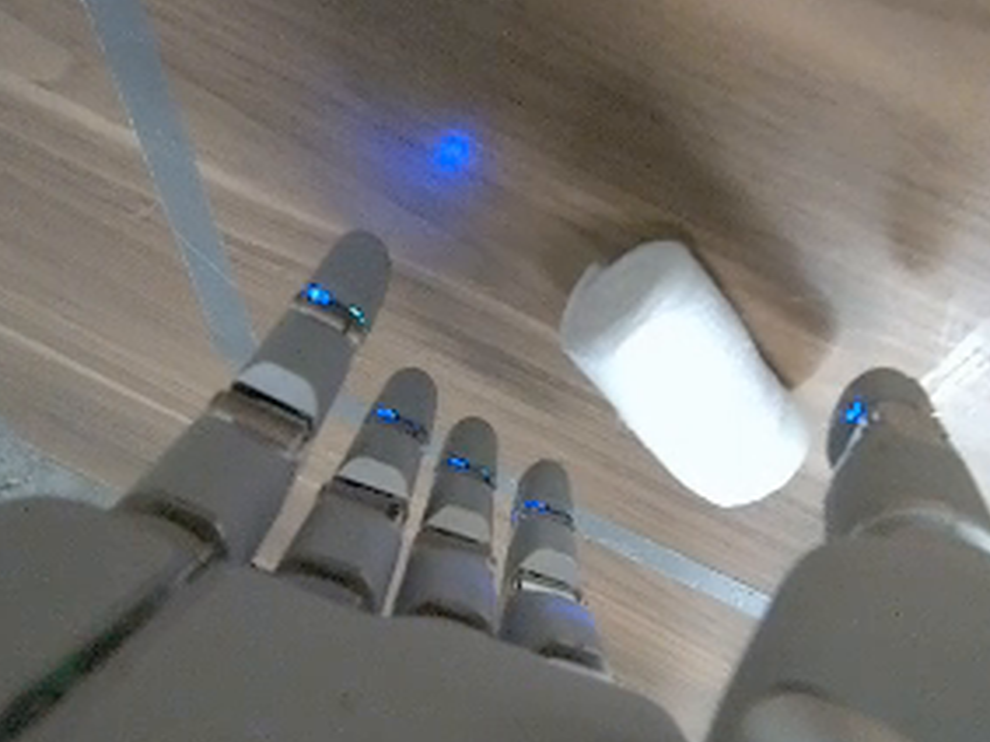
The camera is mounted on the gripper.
Operator: i wonder if the white bandage roll is wider than 2.8 inches
Robot: Nope.
Operator: distance camera the white bandage roll
Use inches. Reply in plain English.
Robot: The camera's distance to the white bandage roll comes out to 6.4 inches.
Operator: Need to know how long the white bandage roll is before moving on. Use inches. Reply in plain English.
Robot: Lengthwise, the white bandage roll comes in at around 2.4 inches.
